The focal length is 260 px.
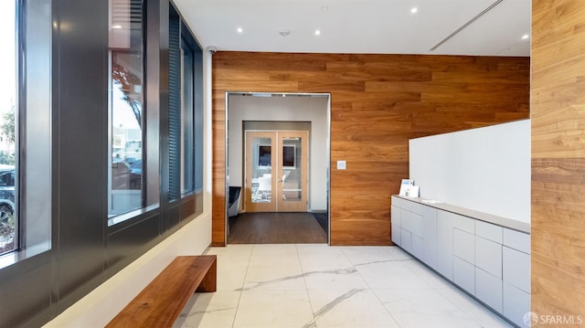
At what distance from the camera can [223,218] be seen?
455 cm

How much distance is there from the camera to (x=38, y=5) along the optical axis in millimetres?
1426

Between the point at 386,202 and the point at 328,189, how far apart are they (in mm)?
1031

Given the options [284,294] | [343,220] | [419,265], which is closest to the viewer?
[284,294]

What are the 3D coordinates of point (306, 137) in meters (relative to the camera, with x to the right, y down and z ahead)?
(0.40, -0.75, 7.53)

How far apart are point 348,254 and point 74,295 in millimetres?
3439

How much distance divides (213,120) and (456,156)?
12.1 feet

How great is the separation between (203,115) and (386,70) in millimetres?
3245

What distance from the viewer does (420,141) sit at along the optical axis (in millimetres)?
4289

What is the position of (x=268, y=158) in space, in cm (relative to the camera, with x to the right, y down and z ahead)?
(-69, -16, 756)

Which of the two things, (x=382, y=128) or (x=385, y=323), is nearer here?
(x=385, y=323)

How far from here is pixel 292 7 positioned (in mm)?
3223

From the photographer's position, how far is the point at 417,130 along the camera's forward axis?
4676 mm

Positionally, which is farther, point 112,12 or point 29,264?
point 112,12

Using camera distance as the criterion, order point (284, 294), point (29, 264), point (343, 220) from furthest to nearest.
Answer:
point (343, 220)
point (284, 294)
point (29, 264)

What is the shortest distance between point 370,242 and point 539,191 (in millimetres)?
3338

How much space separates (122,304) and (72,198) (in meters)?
0.83

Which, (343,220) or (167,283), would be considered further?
(343,220)

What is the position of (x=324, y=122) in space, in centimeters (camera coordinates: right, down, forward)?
(89, -116, 746)

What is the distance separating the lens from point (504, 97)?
15.5ft

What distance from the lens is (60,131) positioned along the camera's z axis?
150 cm

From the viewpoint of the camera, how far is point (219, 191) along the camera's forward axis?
4551 mm

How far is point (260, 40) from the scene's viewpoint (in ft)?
13.4
